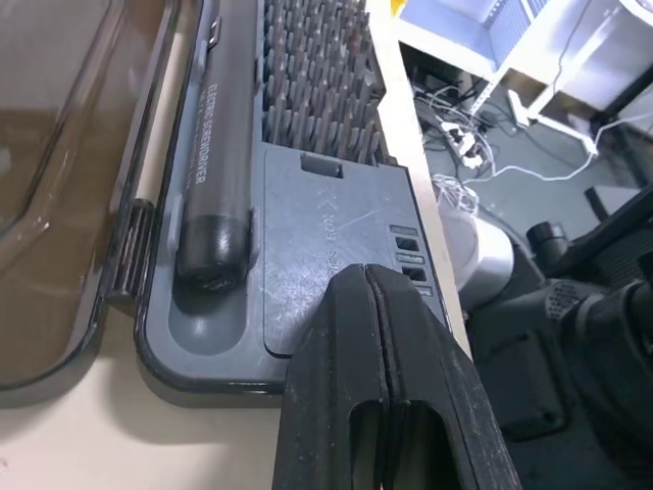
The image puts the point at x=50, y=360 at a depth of 8 centimetres.
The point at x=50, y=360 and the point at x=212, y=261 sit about 4 centimetres from each other.
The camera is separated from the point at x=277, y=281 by 10 centimetres.
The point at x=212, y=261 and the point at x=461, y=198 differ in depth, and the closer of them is the point at x=212, y=261.
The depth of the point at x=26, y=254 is 9 centimetres.
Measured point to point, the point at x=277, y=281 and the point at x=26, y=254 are 6 centimetres apart.
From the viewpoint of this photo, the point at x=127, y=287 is 9 centimetres away.
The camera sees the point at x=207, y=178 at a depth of 10 centimetres.
